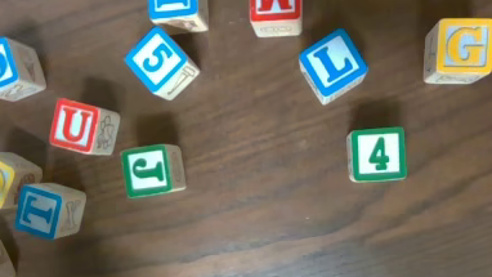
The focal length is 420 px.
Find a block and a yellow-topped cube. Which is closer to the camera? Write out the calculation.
Block: pixel (332, 65), depth ≈ 24.0 cm
Yellow-topped cube: pixel (4, 171), depth ≈ 27.3 cm
Compare the depths: 24.0 < 27.3
Answer: block
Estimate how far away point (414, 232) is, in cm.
27.0
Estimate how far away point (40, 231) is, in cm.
27.2
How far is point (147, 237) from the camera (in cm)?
29.4
